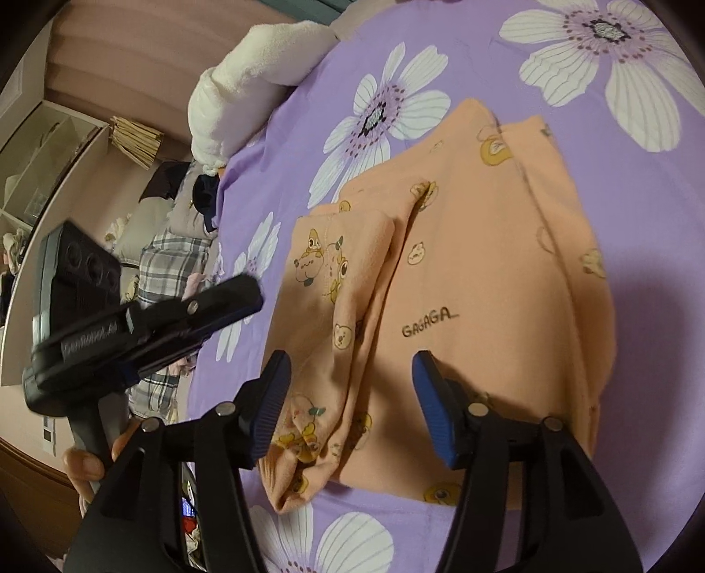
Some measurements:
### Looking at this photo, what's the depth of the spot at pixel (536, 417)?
~6.7 centimeters

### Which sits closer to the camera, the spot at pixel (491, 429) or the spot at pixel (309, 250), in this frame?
the spot at pixel (491, 429)

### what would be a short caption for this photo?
robot grippers by peach clothing on a bed

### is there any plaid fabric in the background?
yes, there is

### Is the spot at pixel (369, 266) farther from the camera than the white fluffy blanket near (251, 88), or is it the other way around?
the white fluffy blanket near (251, 88)

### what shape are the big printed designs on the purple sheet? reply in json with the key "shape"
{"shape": "flower"}

